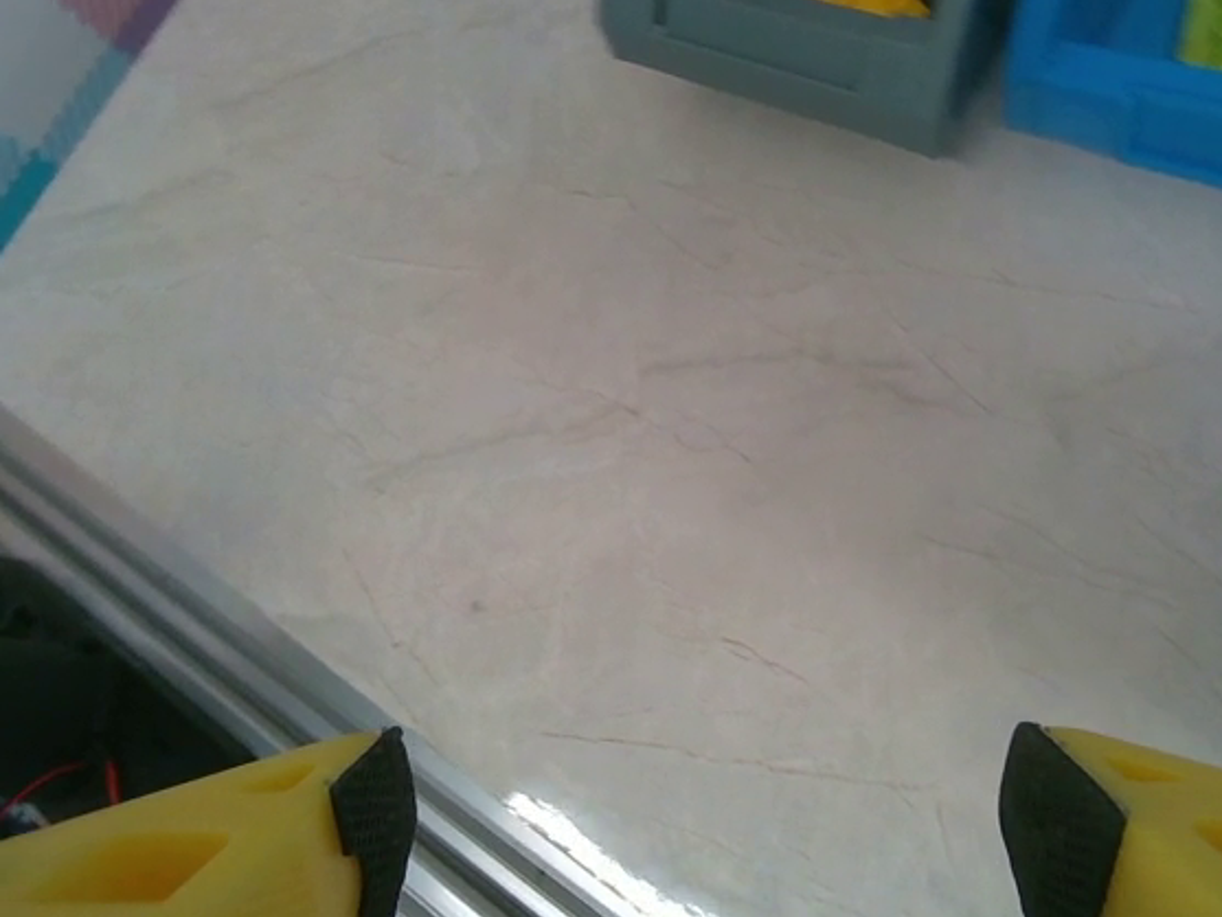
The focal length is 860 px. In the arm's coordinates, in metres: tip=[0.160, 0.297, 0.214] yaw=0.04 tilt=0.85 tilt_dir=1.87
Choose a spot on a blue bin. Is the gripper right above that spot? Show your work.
Blue bin: pixel (1185, 97)
Going straight down, the gripper lands at: (887, 771)
Error right in the image ~ 0.111 m
Error up in the image ~ 0.189 m
Image right, in the arm's axes = (cos(yaw), sin(yaw)) = (cos(0.04), sin(0.04)) = (0.999, 0.040)
Image up, in the arm's axes = (-sin(yaw), cos(yaw)) = (-0.040, 0.999)
Move = error right * image right + error up * image up = 0.111 * (0.999, 0.040) + 0.189 * (-0.040, 0.999) = (0.103, 0.193) m
Target = tip + move = (0.160, 0.297) + (0.103, 0.193) = (0.263, 0.490) m
Length of the move = sqrt(0.103**2 + 0.193**2) = 0.219 m
Lined up (within 0.02 m)? 0.219 >= 0.02, so no
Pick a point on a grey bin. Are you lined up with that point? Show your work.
Grey bin: pixel (812, 42)
Going straight down, the gripper lands at: (887, 771)
Error right in the image ~ 0.002 m
Error up in the image ~ 0.239 m
Image right, in the arm's axes = (cos(yaw), sin(yaw)) = (cos(0.04), sin(0.04)) = (0.999, 0.040)
Image up, in the arm's axes = (-sin(yaw), cos(yaw)) = (-0.040, 0.999)
Move = error right * image right + error up * image up = 0.002 * (0.999, 0.040) + 0.239 * (-0.040, 0.999) = (-0.008, 0.239) m
Target = tip + move = (0.160, 0.297) + (-0.008, 0.239) = (0.152, 0.536) m
Length of the move = sqrt((-0.008)**2 + 0.239**2) = 0.239 m
Lined up (within 0.02 m)? 0.239 >= 0.02, so no
